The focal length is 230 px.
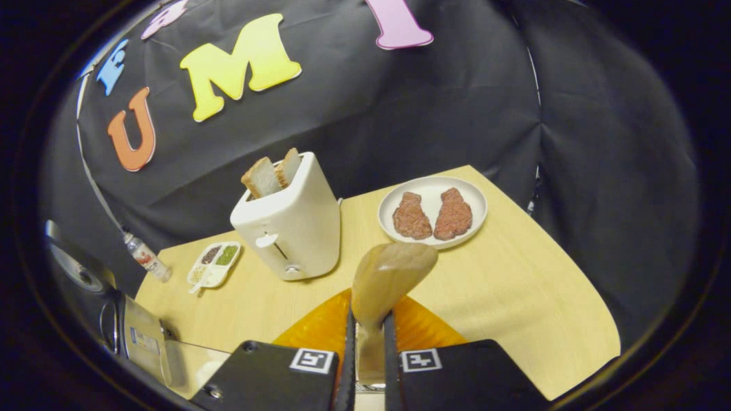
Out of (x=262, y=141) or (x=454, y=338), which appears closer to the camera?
(x=454, y=338)

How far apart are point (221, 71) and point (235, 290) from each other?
65.9cm

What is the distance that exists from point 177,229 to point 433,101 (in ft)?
3.38

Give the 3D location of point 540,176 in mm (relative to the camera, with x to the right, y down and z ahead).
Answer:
(702, -130, 677)

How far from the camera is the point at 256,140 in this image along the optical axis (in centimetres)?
54.6

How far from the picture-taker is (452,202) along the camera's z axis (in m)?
0.38

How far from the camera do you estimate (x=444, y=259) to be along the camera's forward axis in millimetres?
305

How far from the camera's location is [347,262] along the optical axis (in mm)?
357

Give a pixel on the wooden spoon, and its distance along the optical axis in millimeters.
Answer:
[384, 282], 87 millimeters

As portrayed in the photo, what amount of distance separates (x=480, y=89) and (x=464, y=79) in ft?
0.20

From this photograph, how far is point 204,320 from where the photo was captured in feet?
0.97

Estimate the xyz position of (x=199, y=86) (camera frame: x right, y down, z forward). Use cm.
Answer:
(-50.1, -40.6, 42.6)

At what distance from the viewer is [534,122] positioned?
1.907ft

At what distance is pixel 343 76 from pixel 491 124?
1.606ft

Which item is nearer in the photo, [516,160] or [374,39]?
[374,39]

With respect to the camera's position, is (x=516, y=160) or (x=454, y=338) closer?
(x=454, y=338)

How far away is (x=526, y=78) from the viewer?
1.610 feet

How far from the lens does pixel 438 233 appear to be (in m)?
0.33
